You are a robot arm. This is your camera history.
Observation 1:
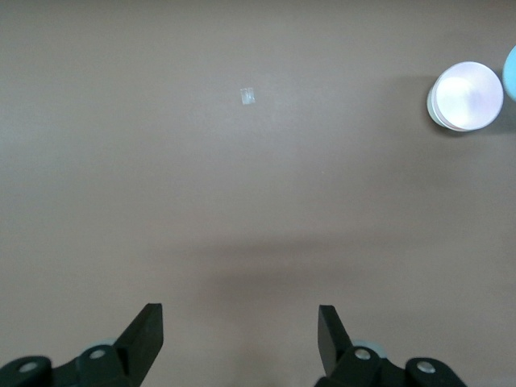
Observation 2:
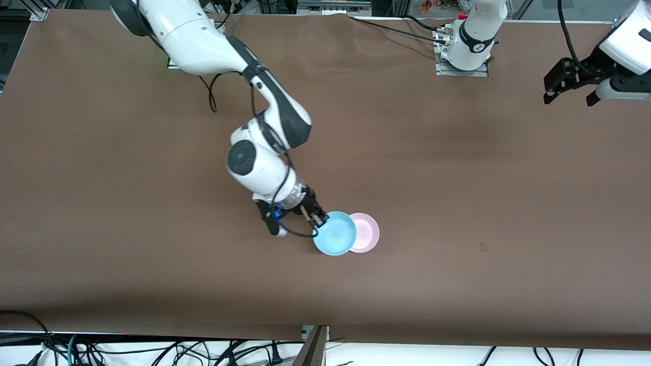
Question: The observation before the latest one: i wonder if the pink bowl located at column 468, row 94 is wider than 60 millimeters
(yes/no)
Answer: Yes

